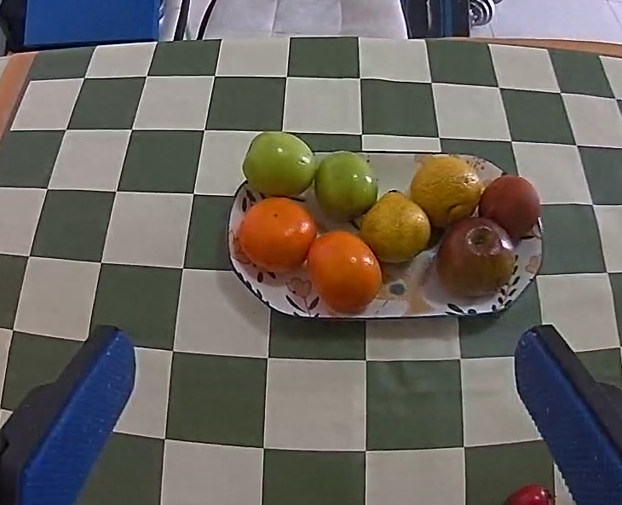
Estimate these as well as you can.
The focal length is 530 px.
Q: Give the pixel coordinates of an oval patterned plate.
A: column 526, row 277
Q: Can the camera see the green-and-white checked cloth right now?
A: yes
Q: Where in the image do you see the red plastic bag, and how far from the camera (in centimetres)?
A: I can't answer that: there isn't a red plastic bag in the photo.
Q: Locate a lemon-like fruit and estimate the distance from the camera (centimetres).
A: column 446, row 189, 41cm
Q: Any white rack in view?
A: no
